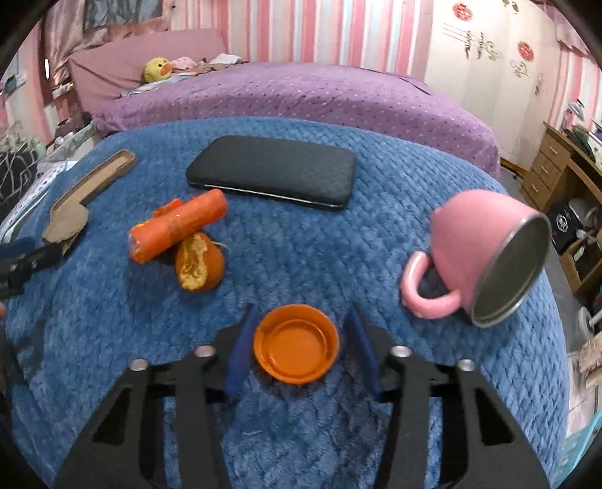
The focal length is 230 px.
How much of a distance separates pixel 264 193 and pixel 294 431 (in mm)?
164

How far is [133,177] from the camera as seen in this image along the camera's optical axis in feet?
0.686

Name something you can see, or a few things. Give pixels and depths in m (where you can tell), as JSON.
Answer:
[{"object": "orange bottle cap", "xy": [295, 344], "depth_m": 0.107}, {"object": "light blue basket", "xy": [579, 448]}, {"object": "blue blanket", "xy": [301, 433], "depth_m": 0.081}, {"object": "pink mug", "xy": [485, 256], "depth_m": 0.085}, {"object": "black phone", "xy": [275, 173], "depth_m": 0.186}, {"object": "rolled orange wrapper", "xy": [181, 230], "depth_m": 0.119}]

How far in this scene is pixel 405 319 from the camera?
0.119m

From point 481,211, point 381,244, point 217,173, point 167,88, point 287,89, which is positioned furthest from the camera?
point 167,88

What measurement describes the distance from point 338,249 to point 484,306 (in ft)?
0.361

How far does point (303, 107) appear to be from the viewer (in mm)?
697

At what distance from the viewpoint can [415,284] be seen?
12.7 centimetres

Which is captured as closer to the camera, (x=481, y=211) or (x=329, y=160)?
(x=481, y=211)

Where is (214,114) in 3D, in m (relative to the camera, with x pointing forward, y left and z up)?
(0.761, 0.343, 0.522)

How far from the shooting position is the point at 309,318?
0.113m

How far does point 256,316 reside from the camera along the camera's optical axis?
11.3 centimetres

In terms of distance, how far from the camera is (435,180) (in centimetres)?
20.6

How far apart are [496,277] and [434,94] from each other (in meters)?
1.236

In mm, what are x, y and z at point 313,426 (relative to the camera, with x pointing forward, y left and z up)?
(83, -6, -83)

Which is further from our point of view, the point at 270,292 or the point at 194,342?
the point at 270,292

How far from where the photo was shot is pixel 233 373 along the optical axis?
70 mm

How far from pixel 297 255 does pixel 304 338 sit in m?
0.056
